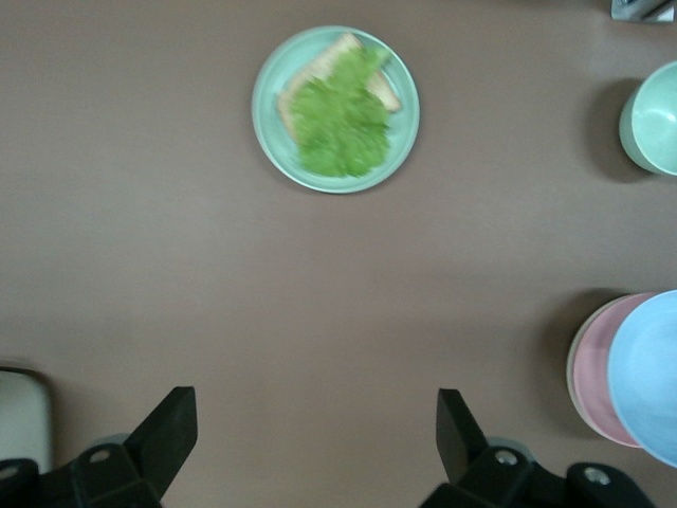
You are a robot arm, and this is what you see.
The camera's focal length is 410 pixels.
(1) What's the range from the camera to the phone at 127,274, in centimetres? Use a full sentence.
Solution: There isn't a phone in this view.
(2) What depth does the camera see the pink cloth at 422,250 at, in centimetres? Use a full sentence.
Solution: I can't spot any pink cloth.
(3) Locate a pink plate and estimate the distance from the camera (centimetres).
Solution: 599,365, 48.4 cm
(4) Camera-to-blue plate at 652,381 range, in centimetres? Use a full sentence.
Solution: The camera sees the blue plate at 652,381 at a depth of 48.0 cm.
